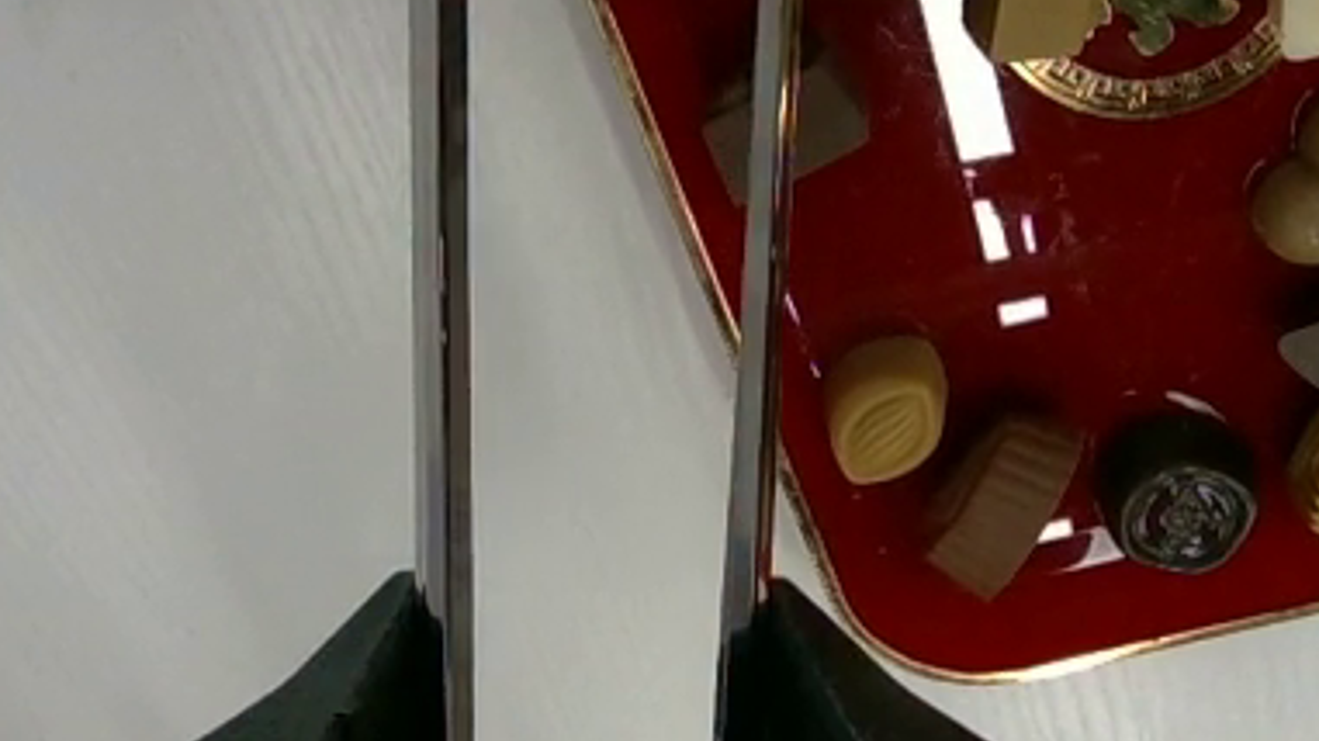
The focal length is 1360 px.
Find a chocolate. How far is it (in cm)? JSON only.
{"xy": [1175, 479], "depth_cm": 23.8}
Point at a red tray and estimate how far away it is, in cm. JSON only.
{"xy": [1081, 268], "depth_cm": 23.5}
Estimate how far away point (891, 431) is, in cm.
23.8
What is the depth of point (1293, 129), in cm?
21.8
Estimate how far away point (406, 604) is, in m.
0.135
